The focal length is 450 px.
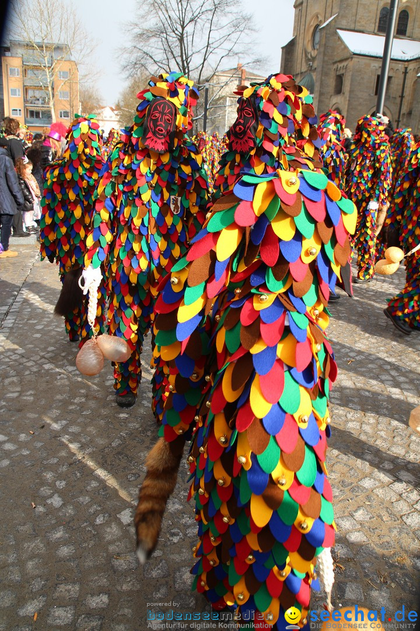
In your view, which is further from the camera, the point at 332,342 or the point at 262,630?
the point at 332,342

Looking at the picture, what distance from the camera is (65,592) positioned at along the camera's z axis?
2.01 meters

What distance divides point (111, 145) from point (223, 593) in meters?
7.85

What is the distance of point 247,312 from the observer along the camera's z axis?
1.33 m

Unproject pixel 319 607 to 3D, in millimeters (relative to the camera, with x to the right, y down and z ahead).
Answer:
(477, 1270, 1975)

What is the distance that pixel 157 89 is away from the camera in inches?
112

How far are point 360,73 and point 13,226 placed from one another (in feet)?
94.5

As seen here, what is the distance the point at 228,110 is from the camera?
4288 centimetres

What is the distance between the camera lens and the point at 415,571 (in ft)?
7.04

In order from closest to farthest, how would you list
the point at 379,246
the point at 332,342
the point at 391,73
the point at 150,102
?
the point at 150,102 → the point at 332,342 → the point at 379,246 → the point at 391,73

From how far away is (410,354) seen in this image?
470cm

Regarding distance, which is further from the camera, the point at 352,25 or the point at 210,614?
the point at 352,25

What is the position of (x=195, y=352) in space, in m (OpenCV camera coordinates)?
(-0.05, 0.12, 1.52)

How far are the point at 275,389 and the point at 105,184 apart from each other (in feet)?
7.04

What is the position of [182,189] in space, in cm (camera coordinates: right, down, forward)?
(-18, -82, 297)

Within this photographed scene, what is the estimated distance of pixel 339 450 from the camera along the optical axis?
3.08 metres

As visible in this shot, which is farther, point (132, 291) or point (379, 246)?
point (379, 246)

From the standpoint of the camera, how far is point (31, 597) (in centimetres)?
198

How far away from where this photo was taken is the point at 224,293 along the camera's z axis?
151 centimetres

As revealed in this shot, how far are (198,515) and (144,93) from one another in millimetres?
2475

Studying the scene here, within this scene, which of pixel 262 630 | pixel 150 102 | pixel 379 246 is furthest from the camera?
pixel 379 246

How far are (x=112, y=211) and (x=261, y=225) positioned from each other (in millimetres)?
1806

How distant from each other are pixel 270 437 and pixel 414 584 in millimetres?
1421
